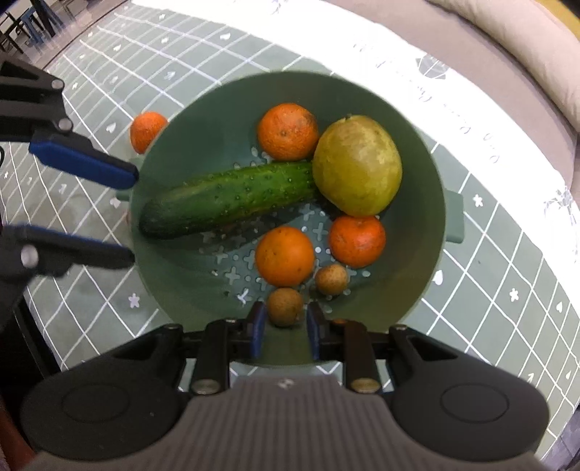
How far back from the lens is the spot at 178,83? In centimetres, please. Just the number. 27.2
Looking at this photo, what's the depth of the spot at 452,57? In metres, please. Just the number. 0.277
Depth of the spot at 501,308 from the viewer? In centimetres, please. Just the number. 20.3
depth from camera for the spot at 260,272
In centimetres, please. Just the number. 19.8
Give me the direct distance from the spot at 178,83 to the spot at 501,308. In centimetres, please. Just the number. 44.0
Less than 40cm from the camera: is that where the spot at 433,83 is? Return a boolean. True
